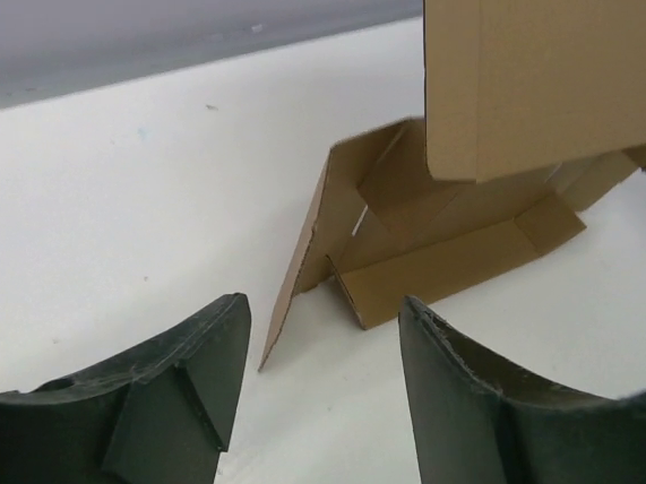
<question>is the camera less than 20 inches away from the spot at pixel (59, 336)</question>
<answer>Yes.</answer>
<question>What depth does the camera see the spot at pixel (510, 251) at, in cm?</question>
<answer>48.7</answer>
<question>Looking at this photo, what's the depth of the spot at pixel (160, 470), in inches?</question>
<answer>3.1</answer>
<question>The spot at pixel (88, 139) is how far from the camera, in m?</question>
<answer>0.425</answer>
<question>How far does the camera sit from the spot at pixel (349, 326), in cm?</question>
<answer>38.0</answer>
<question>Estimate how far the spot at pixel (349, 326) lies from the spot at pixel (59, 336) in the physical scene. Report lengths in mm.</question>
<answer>219</answer>
